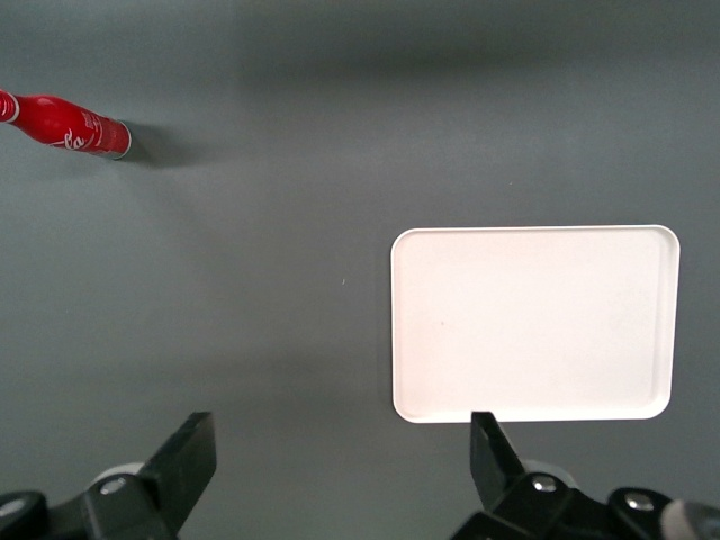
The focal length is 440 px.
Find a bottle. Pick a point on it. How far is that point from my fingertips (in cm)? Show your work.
Where the fingertips would meet: at (337, 419), depth ≈ 15.5 cm
Bottle: at (53, 120), depth ≈ 43.8 cm
Ahead = object depth - fingertip depth = 43.8 - 15.5 = 28.3 cm
Right of the fingertips ≈ -30.8 cm
Down from the fingertips ≈ -20.6 cm
Distance = sqrt(ahead^2 + right^2 + down^2) = sqrt(28.3^2 + (-30.8)^2 + (-20.6)^2) = 46.6 cm
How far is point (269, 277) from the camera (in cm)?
57.8
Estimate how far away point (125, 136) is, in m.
0.549
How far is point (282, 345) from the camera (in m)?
0.587
